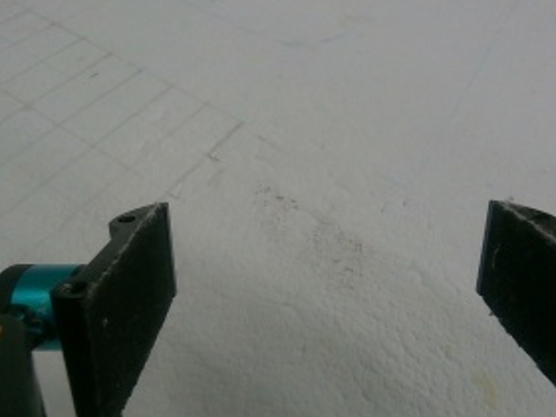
Let me know whether the bare gridded mat at (58, 114) is farther from the camera than 10 cm.
Yes.
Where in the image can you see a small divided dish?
I can't answer that: there isn't a small divided dish in the photo.
